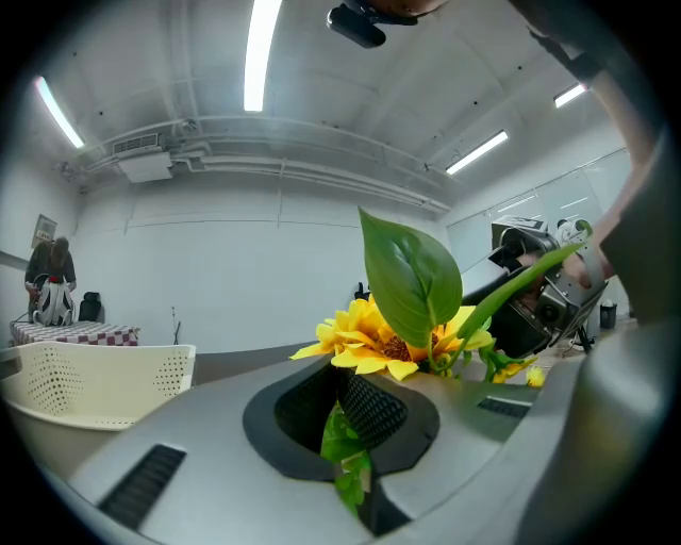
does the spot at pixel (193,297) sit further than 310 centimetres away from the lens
No.
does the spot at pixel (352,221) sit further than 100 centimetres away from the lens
Yes.
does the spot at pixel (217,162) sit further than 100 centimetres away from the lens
Yes.
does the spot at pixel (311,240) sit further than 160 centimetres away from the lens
Yes.
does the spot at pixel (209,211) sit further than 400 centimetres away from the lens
No.
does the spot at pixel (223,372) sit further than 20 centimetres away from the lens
Yes.
